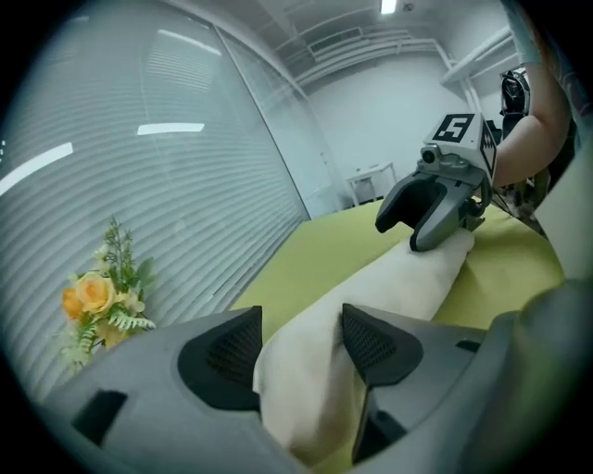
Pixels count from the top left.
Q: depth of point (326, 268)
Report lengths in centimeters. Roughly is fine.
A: about 26 cm
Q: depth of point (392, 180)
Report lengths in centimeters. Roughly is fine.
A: about 210 cm
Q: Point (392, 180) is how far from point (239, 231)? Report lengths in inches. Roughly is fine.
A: about 105 in
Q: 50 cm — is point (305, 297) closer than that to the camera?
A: yes
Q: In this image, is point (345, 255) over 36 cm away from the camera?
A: no
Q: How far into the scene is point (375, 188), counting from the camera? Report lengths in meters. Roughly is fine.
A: about 2.23 m
